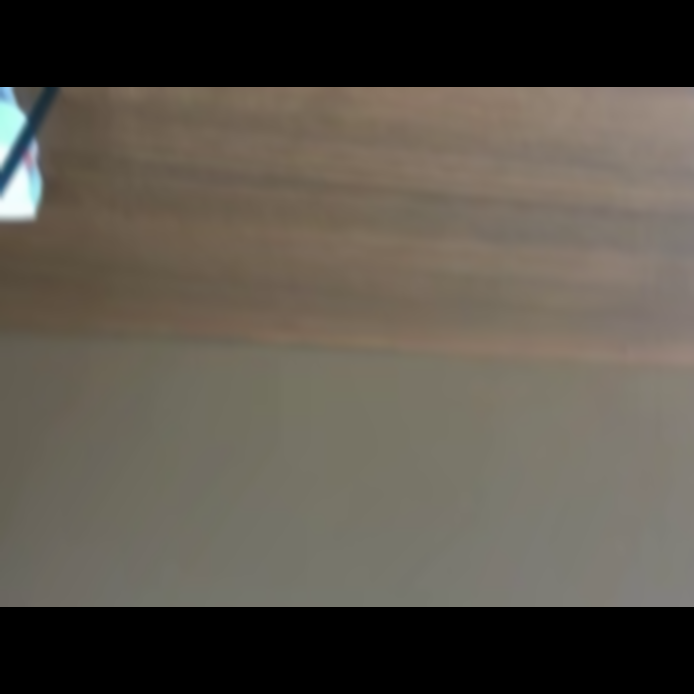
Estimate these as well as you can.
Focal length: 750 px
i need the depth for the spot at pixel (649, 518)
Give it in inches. 24.7
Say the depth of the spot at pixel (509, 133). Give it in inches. 15.5
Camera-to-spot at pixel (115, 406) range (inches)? 23.9
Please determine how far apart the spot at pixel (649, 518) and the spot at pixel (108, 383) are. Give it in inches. 18.3
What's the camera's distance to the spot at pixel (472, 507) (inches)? 24.1
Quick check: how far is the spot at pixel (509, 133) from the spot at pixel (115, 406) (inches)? 15.1
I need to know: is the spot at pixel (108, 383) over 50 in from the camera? no
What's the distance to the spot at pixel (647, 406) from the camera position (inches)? 26.4
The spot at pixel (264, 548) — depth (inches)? 22.7
